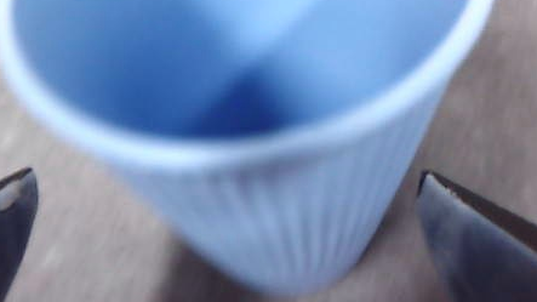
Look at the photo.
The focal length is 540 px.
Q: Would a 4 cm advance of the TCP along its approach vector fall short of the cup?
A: No
